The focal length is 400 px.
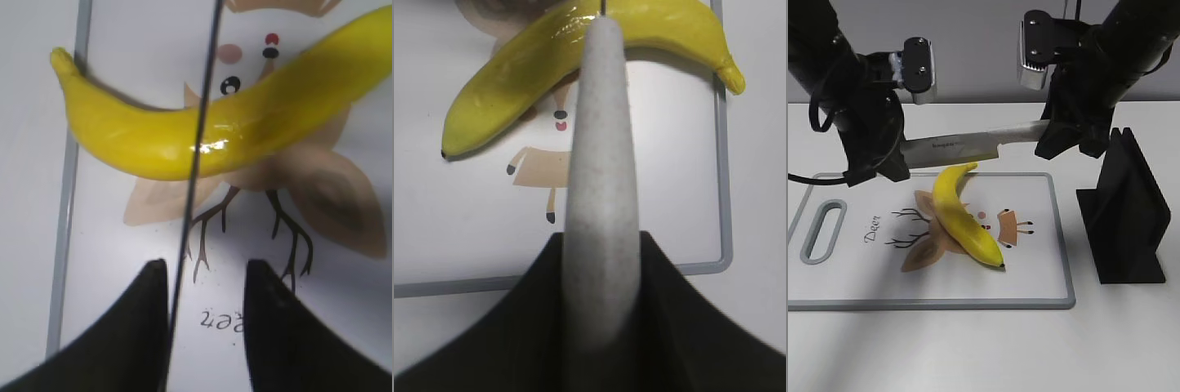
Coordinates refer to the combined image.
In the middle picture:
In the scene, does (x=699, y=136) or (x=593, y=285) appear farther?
(x=699, y=136)

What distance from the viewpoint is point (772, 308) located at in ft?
0.880

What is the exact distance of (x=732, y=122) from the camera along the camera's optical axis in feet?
0.856

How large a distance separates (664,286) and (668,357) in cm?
2.3

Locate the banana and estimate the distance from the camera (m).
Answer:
(522, 70), 0.215 m

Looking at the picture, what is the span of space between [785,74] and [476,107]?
7.86 inches

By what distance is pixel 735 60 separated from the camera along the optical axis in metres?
0.259

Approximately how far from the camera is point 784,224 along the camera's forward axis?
10.49 inches

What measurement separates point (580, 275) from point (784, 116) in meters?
0.233

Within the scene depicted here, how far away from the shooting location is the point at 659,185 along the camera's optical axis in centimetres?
25.5

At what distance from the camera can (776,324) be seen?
10.59 inches

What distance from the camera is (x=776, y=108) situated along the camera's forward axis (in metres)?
0.263

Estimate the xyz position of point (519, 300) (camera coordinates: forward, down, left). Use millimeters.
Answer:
(83, 21, 14)

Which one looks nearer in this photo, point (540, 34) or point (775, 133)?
point (540, 34)

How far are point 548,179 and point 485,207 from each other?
0.138 ft

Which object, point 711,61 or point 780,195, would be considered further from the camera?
point 780,195

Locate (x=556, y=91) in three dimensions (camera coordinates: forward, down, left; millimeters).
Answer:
(248, -65, 21)

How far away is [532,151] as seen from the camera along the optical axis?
249 mm
